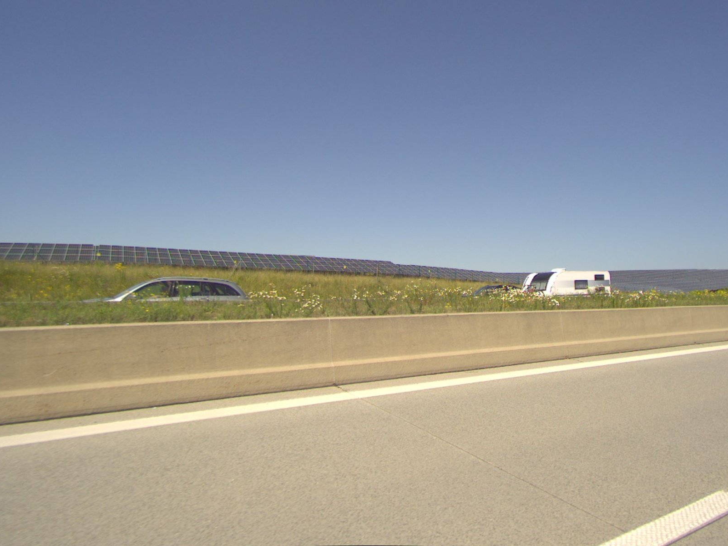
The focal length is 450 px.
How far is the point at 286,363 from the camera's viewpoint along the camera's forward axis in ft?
19.6

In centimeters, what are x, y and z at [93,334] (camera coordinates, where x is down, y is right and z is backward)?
(65, -297, -498)

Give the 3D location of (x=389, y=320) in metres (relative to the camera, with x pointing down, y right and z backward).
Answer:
(0.70, 0.40, -6.87)

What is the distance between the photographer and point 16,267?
2524cm

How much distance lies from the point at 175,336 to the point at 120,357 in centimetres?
61

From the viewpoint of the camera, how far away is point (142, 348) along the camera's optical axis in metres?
5.18

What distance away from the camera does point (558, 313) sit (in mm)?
8843

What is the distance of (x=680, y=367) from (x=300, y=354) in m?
6.46

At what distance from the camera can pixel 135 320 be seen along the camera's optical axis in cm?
531

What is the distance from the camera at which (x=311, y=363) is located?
618cm

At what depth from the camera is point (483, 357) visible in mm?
7662

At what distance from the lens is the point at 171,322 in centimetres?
537

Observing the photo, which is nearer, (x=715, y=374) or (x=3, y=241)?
(x=715, y=374)

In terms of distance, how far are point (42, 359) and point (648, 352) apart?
1016cm

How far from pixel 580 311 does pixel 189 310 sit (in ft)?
24.7

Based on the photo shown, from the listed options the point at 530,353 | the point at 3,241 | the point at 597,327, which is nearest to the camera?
the point at 530,353

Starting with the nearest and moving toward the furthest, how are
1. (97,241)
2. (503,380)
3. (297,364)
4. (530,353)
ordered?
(297,364)
(503,380)
(530,353)
(97,241)

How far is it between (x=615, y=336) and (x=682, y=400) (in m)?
4.37

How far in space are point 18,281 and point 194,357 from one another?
2488cm

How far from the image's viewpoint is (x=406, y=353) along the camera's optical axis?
22.7 ft

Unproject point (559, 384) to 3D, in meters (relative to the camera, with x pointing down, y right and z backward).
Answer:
(1.51, 2.74, -6.22)

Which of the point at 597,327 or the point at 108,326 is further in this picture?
the point at 597,327

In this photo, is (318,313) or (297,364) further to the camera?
(318,313)
